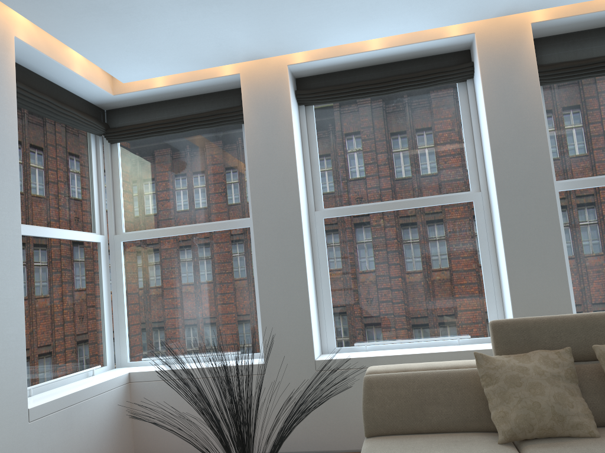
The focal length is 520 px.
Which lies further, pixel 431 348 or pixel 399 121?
pixel 399 121

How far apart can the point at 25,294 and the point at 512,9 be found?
3.90 metres

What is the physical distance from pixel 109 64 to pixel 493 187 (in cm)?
299

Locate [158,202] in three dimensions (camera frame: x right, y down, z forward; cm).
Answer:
(-130, -22, 471)

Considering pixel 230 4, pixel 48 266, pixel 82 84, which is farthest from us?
pixel 82 84

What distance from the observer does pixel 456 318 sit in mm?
4094

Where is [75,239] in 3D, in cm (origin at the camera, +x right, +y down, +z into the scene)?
(-184, 10, 425)

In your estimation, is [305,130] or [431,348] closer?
[431,348]

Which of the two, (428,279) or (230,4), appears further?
(428,279)

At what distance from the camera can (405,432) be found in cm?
287

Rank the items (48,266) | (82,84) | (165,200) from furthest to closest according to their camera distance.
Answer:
(165,200), (82,84), (48,266)

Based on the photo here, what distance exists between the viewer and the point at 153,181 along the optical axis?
4.74 metres

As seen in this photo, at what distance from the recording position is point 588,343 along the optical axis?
290cm

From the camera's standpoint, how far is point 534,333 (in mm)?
2972

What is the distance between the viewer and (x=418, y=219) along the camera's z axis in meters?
4.22

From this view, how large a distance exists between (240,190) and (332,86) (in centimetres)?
118

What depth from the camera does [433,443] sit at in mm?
2665

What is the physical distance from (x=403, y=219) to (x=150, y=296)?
2.29m

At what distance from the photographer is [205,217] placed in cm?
461

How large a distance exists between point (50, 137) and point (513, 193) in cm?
357

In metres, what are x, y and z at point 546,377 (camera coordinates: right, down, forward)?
(1.26, 0.78, 2.70)

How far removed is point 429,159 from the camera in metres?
4.28

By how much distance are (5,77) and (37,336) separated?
1767 millimetres
